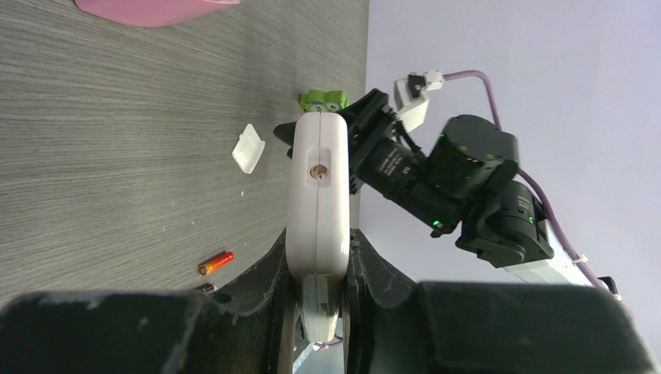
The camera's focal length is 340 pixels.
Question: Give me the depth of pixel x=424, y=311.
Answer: 33 mm

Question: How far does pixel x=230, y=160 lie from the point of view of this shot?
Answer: 359 mm

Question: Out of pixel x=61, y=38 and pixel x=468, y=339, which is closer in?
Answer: pixel x=468, y=339

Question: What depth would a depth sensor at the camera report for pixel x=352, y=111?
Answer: 349 mm

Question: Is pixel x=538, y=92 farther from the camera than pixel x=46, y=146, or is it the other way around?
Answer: pixel x=538, y=92

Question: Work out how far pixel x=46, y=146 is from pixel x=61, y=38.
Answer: 66 mm

